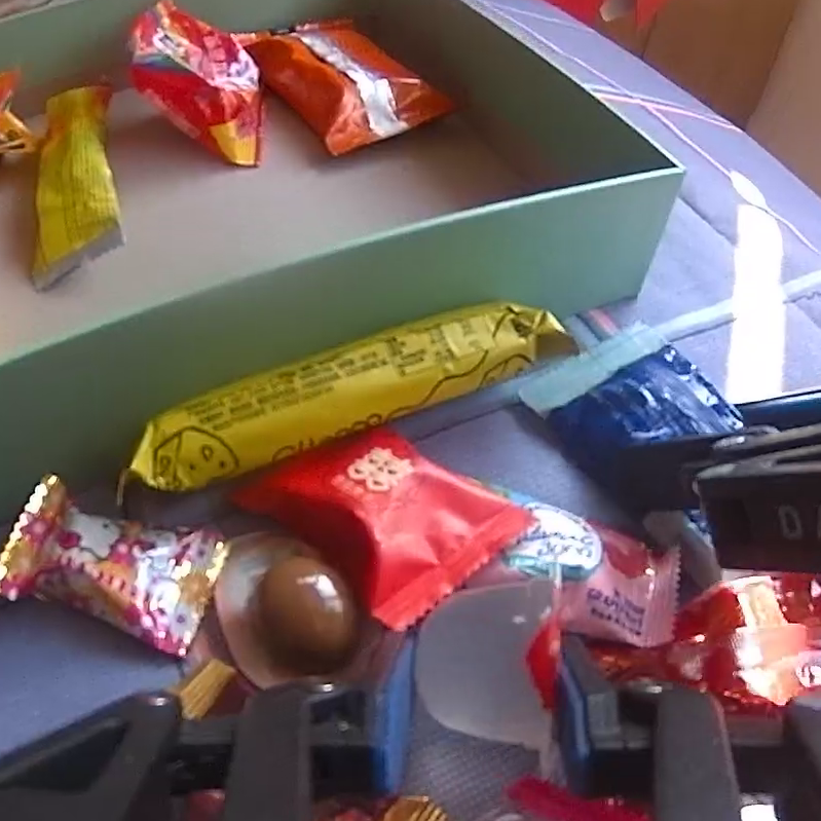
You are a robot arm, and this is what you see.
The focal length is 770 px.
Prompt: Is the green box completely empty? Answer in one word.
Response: No

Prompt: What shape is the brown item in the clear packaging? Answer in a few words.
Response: Round, like a ball

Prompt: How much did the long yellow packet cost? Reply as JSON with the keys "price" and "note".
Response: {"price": null, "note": "The photo does not show what it cost."}

Prompt: How far should the jaws open to grab the long yellow bar at <357, 394> (cm)?
Response: About 2.3 cm

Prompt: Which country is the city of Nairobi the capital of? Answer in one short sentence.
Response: Nairobi is the capital of Kenya.

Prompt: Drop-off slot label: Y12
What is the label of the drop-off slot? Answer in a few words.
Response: Slot Y12

Prompt: How far off is the blue packet at <633, 414> from whoever took this picture (cm)?
Response: About 22.4 cm

